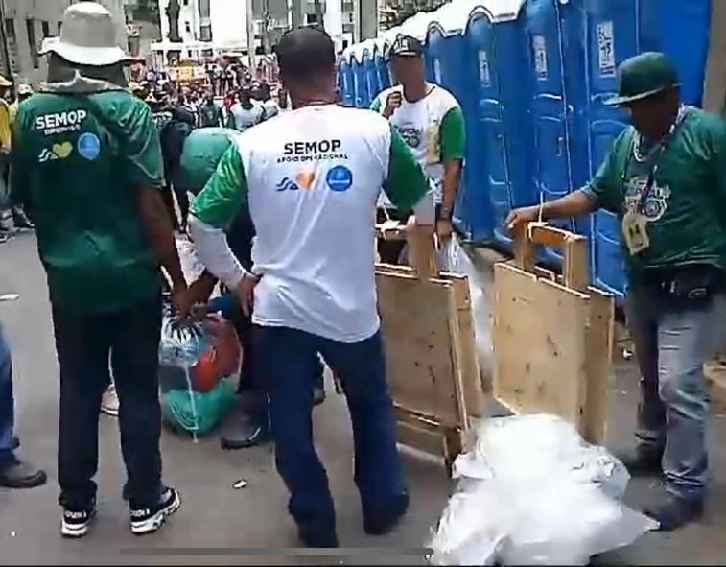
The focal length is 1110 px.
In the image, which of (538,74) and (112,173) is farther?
(538,74)

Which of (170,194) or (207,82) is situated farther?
(207,82)

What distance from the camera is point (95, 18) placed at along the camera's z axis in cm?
394

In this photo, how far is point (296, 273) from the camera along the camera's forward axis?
11.8 ft

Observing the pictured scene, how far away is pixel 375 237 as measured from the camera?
166 inches

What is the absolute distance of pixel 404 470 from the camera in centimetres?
464

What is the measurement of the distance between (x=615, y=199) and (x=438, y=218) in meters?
1.45

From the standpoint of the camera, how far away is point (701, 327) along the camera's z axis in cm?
389

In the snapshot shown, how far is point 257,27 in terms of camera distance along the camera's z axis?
61219mm

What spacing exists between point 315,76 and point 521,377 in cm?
157

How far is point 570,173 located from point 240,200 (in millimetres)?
4452

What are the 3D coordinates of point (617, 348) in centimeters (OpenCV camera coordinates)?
(146, 37, 634)

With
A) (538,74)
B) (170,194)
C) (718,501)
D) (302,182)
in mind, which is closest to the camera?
(302,182)

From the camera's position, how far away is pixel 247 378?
5.45 m

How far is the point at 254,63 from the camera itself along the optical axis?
154 feet

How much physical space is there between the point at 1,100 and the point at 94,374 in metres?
9.69

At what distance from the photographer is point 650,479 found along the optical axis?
4.40 metres

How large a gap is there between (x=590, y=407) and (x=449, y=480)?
2.63 feet

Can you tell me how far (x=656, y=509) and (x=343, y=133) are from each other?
1.79 m

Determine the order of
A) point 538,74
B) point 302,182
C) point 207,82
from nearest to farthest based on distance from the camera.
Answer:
point 302,182 → point 538,74 → point 207,82

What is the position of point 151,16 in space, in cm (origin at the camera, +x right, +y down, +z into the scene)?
(-1287, -1619, 6712)

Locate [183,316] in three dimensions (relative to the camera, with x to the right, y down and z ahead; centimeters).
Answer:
(-73, 13, 451)

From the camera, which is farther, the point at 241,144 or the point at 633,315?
the point at 633,315
